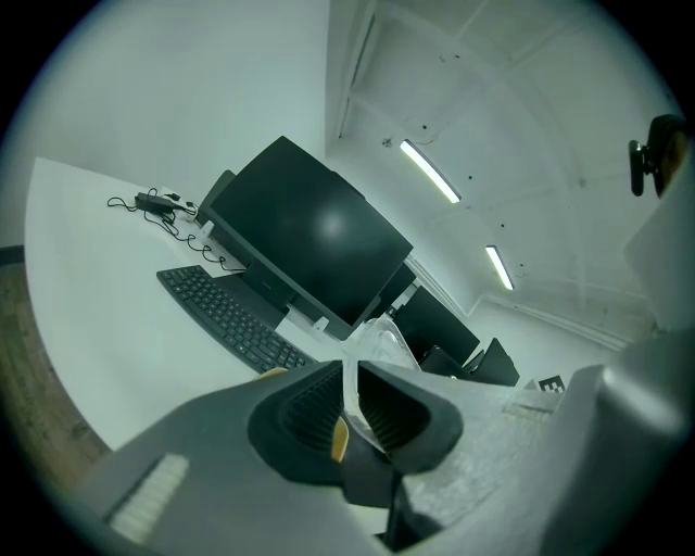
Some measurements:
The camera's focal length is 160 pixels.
Input: The spot at pixel column 417, row 224 vs the spot at pixel column 324, row 222, which is nearer the lens? Answer in a sentence.
Output: In this photo, of the spot at pixel column 417, row 224 and the spot at pixel column 324, row 222, the one closer to the camera is the spot at pixel column 324, row 222.
Input: The spot at pixel column 239, row 274 vs the spot at pixel column 451, row 162, which is nearer the lens? Answer in a sentence.
Output: In this photo, of the spot at pixel column 239, row 274 and the spot at pixel column 451, row 162, the one closer to the camera is the spot at pixel column 239, row 274.
Input: The spot at pixel column 336, row 174 vs the spot at pixel column 421, row 153, which is nearer the lens? Answer in a sentence.
Output: In this photo, of the spot at pixel column 336, row 174 and the spot at pixel column 421, row 153, the one closer to the camera is the spot at pixel column 336, row 174.
